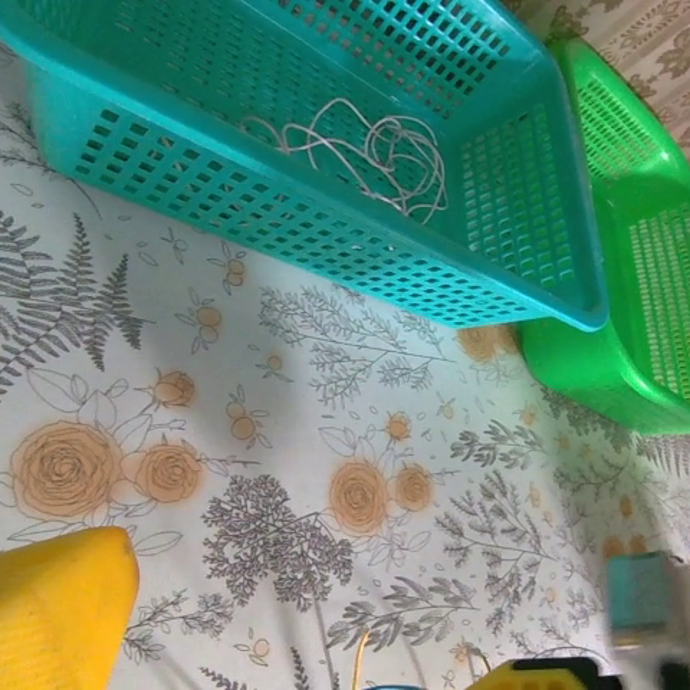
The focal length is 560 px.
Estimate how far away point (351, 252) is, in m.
0.30
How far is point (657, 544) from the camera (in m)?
0.51
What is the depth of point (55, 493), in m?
0.22
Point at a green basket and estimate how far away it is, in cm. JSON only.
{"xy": [654, 341], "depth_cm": 60.0}
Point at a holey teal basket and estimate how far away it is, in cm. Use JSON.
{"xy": [147, 86], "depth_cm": 18.8}
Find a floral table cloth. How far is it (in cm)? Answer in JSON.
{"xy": [329, 467], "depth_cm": 31.0}
